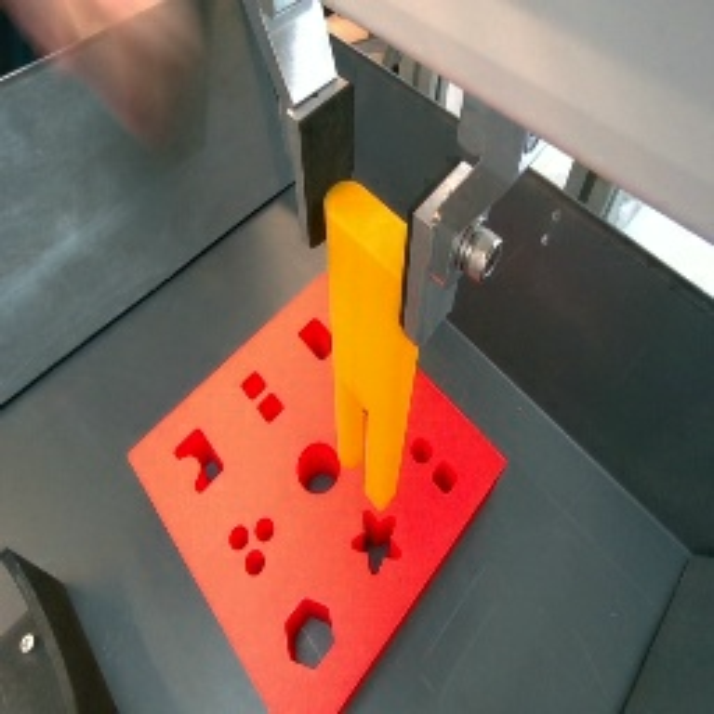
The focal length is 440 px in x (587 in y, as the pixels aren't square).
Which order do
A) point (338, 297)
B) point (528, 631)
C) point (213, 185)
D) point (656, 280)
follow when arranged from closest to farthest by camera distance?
point (338, 297)
point (656, 280)
point (528, 631)
point (213, 185)

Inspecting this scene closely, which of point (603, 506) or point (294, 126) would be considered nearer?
point (294, 126)

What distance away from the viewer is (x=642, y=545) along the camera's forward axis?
15.10 inches

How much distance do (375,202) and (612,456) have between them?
0.366 meters

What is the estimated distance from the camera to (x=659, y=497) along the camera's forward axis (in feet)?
1.263

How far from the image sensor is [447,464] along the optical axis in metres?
0.366

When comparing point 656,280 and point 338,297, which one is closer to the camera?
point 338,297

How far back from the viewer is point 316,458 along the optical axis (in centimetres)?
38.7

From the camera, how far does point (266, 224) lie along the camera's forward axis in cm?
56.6

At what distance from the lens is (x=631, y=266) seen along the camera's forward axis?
0.341 metres

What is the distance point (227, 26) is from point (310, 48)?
50.5 cm

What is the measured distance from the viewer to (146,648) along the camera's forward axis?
34.9 cm

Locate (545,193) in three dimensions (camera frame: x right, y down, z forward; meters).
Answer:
(0.170, -0.106, 0.375)

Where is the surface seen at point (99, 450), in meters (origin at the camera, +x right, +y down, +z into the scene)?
(-0.245, 0.069, 0.424)

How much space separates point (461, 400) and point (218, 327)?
0.895ft

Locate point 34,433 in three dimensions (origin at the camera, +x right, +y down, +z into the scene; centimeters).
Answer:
(-31.5, 5.8, 43.2)

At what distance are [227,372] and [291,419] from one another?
73 mm

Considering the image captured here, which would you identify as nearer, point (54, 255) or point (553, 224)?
point (553, 224)

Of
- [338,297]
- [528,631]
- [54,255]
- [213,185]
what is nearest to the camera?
[338,297]

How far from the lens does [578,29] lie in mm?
59

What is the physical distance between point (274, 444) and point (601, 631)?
0.293 m

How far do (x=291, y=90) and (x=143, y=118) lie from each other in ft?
1.507

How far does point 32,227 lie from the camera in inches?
17.52
